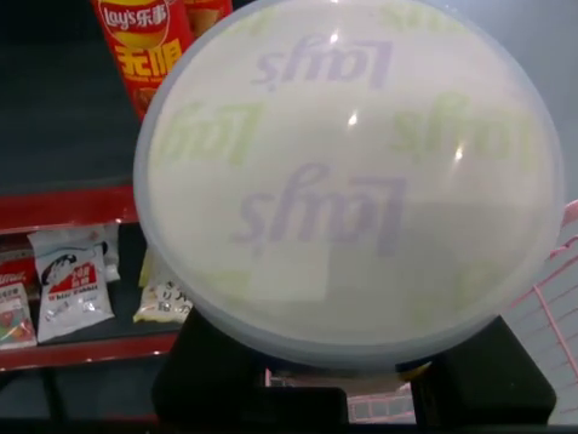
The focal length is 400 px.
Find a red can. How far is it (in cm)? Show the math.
Location: (146, 26)
Opposite edges: (115, 58), (189, 28)
Span in pixels = sqrt((189 - 115)^2 + (58 - 28)^2) = 80 px
Actual span ≈ 6.0 cm
Distance from the camera = focal length * actual span / span in pixels = 400 * 6.0 / 80 = 30.0 cm
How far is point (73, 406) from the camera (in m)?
1.053
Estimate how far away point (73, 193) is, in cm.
39.7
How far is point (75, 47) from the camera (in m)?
0.565
